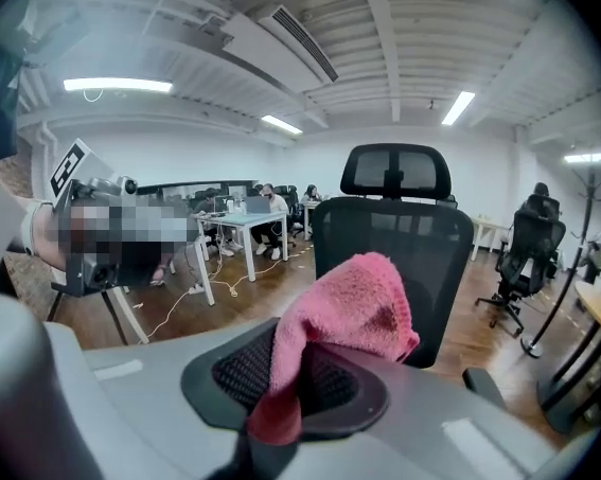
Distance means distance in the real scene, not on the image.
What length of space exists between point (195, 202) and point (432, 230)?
3127 millimetres

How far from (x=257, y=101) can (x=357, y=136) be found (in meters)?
2.436

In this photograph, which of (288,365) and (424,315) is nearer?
(288,365)

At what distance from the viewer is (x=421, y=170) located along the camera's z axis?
407 mm

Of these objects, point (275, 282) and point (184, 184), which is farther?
point (184, 184)

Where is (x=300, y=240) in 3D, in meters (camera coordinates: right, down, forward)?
(0.001, -0.001, 3.352)

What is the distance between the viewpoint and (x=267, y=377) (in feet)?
0.257

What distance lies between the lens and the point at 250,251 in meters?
1.727

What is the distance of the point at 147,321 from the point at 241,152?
399.1 centimetres

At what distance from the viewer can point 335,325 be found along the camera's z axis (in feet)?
0.261

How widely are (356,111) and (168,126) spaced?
4091 millimetres

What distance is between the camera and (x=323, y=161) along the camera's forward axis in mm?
3995

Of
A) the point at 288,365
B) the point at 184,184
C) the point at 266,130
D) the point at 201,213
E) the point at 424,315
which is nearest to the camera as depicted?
the point at 288,365

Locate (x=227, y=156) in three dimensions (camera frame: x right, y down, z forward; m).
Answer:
(-1.713, -2.011, 3.329)

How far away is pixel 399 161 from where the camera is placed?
0.430m

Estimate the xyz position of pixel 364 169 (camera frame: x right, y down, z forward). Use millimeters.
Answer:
(201, -221, 464)

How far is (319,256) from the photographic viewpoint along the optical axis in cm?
52.4

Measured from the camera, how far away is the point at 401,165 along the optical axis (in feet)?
1.417

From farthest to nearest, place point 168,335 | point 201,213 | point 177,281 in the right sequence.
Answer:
point 201,213 > point 177,281 > point 168,335

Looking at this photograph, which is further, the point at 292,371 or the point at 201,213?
the point at 201,213

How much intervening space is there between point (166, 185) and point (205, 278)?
245.5 cm

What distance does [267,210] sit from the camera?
2.066m

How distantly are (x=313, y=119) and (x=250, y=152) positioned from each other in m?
1.821
